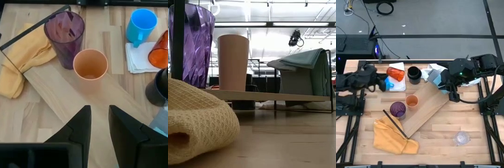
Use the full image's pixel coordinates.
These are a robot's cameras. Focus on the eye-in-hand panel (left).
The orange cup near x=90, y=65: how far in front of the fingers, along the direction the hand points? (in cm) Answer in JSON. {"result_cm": 30.5}
